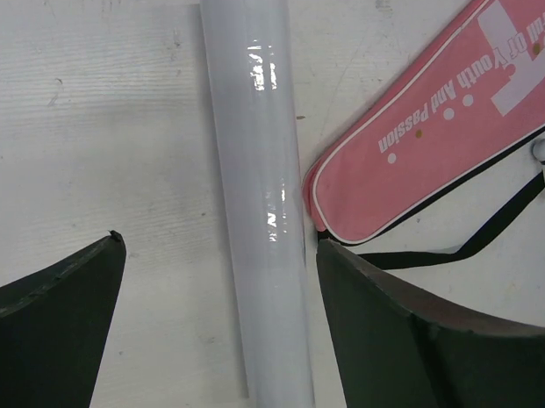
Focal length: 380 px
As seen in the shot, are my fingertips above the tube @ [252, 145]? No.
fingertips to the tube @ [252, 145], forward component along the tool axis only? Around 15.7 centimeters.
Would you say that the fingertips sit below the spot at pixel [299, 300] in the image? No.
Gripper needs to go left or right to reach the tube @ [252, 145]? Right.
